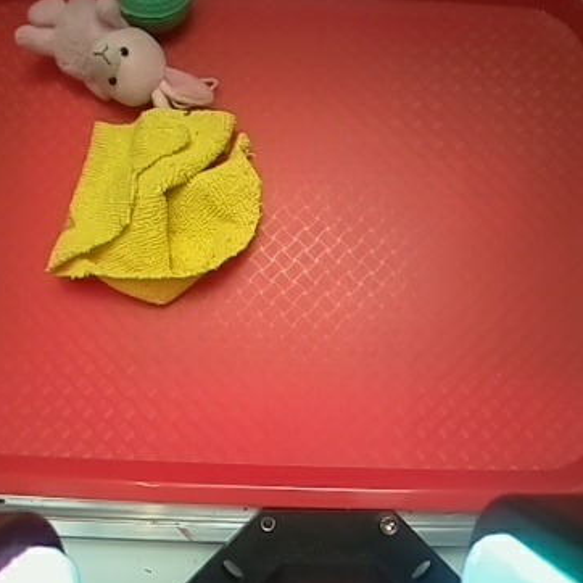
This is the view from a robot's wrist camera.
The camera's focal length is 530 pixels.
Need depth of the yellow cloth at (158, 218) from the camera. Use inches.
10.2 inches
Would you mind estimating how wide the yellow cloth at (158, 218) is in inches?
3.6 inches
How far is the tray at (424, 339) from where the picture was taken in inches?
10.6 inches
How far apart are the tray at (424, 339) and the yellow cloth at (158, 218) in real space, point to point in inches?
5.7 inches
